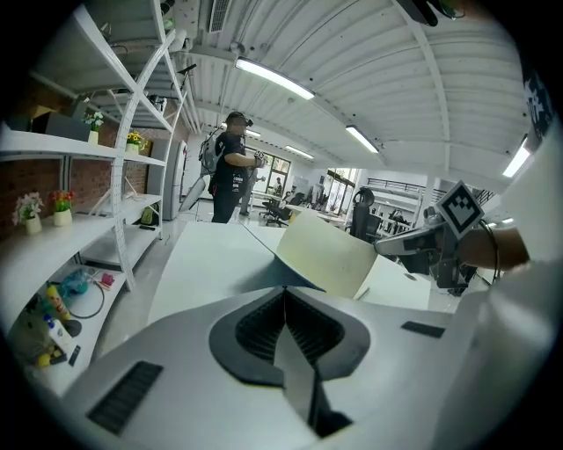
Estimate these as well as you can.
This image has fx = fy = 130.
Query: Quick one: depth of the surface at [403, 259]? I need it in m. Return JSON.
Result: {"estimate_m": 0.188}
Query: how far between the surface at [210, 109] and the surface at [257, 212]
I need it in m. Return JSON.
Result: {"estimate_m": 3.541}
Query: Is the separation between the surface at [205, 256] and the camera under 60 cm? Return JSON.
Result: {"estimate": true}
